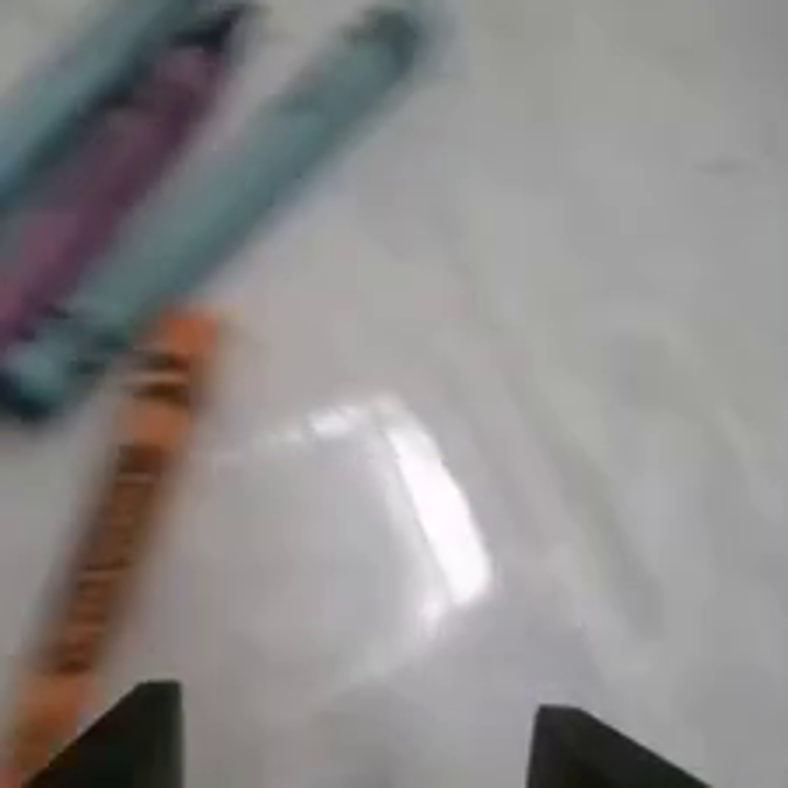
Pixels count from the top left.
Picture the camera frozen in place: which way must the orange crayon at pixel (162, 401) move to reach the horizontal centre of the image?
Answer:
right
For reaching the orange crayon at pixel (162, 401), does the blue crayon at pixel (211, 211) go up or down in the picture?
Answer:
down
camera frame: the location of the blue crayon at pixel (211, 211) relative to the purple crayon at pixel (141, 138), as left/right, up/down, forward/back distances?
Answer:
right: 0.009 m / down: 0.010 m / back: 0.001 m
